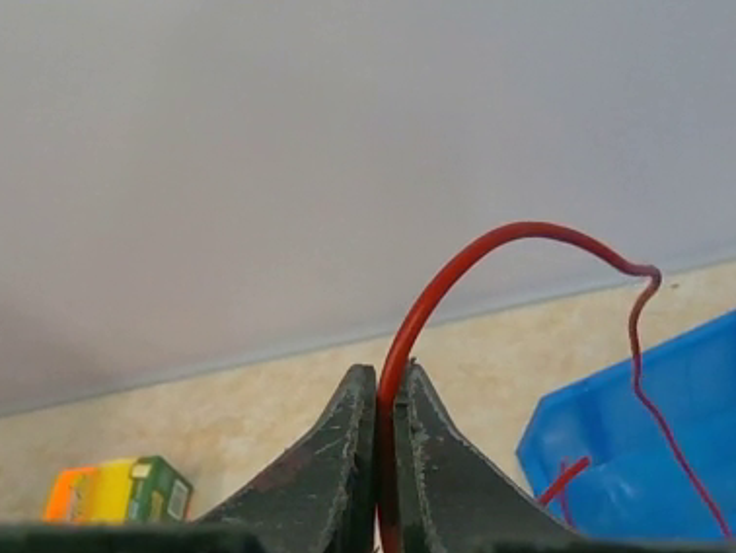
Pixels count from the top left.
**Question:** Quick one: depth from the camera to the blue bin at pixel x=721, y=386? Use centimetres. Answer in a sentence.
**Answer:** The z-distance from the camera to the blue bin at pixel x=721, y=386 is 61.0 cm.

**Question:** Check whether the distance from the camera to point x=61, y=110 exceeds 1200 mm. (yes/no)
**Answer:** No

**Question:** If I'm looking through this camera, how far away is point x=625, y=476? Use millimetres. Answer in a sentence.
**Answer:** Relative to the camera, point x=625, y=476 sits at a depth of 627 mm.

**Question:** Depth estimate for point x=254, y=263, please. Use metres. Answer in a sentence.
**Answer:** Point x=254, y=263 appears at a camera distance of 0.789 m.

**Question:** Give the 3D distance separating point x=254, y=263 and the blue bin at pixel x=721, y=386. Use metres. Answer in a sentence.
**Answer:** Taking depth into account, point x=254, y=263 and the blue bin at pixel x=721, y=386 are 0.456 m apart.

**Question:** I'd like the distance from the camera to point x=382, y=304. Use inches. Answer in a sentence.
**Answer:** The depth of point x=382, y=304 is 32.6 in.

